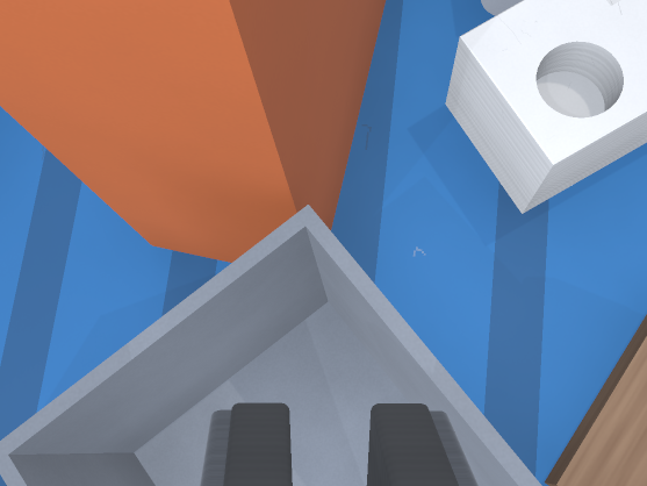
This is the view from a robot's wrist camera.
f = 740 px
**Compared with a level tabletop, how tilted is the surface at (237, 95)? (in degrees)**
90°

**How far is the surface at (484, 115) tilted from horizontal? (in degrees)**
90°

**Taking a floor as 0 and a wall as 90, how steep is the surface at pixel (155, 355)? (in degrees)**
90°

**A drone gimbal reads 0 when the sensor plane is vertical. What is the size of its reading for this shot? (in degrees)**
74°

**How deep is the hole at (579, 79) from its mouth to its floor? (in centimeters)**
2 cm

